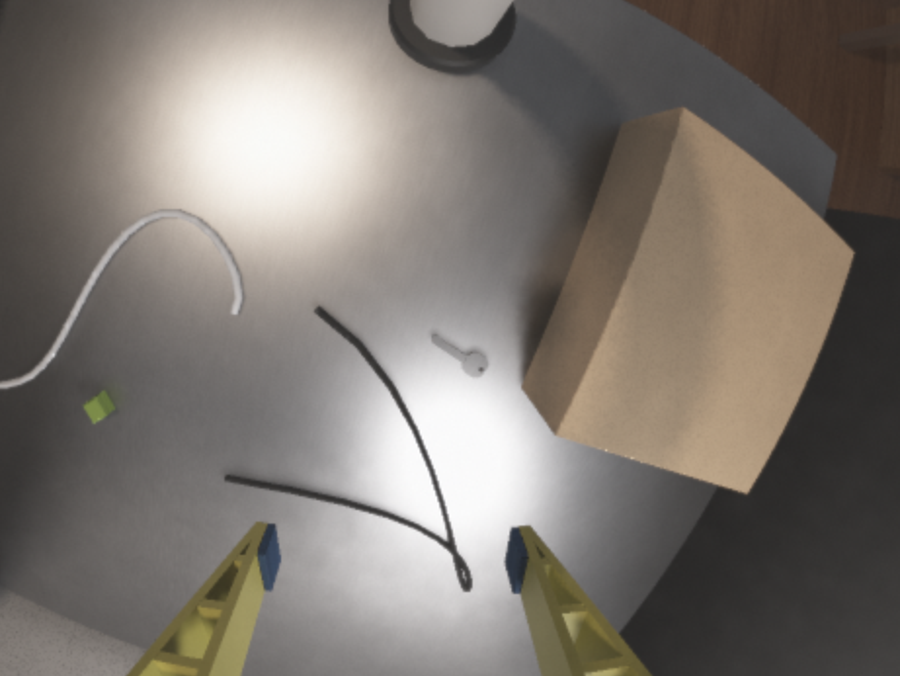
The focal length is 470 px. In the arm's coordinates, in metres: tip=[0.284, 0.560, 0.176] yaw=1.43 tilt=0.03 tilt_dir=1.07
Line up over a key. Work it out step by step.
Key: pixel (465, 360)
Where the gripper would land: (386, 339)
Error right in the image ≈ 0.062 m
Error up in the image ≈ -0.015 m
Image right, in the arm's axes = (cos(yaw), sin(yaw)) = (cos(1.43), sin(1.43)) = (0.140, 0.990)
Image up, in the arm's axes = (-sin(yaw), cos(yaw)) = (-0.990, 0.140)
Move = error right × image right + error up × image up = 0.062 × (0.140, 0.990) + (-0.015) × (-0.990, 0.140) = (0.024, 0.059) m
New position = tip + move = (0.284, 0.560) + (0.024, 0.059) = (0.308, 0.619) m
Distance to move = √(0.024² + 0.059²) = 0.064 m
Lined up already (within 0.02 m)? 0.064 ≥ 0.02, so no
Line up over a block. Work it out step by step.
Block: pixel (98, 407)
Where the gripper would land: (386, 339)
Error right in the image ≈ -0.248 m
Error up in the image ≈ -0.051 m
Image right, in the arm's axes = (cos(yaw), sin(yaw)) = (cos(1.43), sin(1.43)) = (0.140, 0.990)
Image up, in the arm's axes = (-sin(yaw), cos(yaw)) = (-0.990, 0.140)
Move = error right × image right + error up × image up = -0.248 × (0.140, 0.990) + (-0.051) × (-0.990, 0.140) = (0.016, -0.253) m
New position = tip + move = (0.284, 0.560) + (0.016, -0.253) = (0.300, 0.307) m
Distance to move = √(0.016² + (-0.253)²) = 0.254 m
Lined up already (within 0.02 m)? 0.254 ≥ 0.02, so no
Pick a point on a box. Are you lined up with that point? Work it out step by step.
Box: pixel (688, 307)
Where the gripper would land: (386, 339)
Error right in the image ≈ 0.195 m
Error up in the image ≈ 0.051 m
Image right, in the arm's axes = (cos(yaw), sin(yaw)) = (cos(1.43), sin(1.43)) = (0.140, 0.990)
Image up, in the arm's axes = (-sin(yaw), cos(yaw)) = (-0.990, 0.140)
Move = error right × image right + error up × image up = 0.195 × (0.140, 0.990) + 0.051 × (-0.990, 0.140) = (-0.023, 0.200) m
New position = tip + move = (0.284, 0.560) + (-0.023, 0.200) = (0.261, 0.760) m
Distance to move = √((-0.023)² + 0.200²) = 0.201 m
Lined up (within 0.02 m)? 0.201 ≥ 0.02, so no
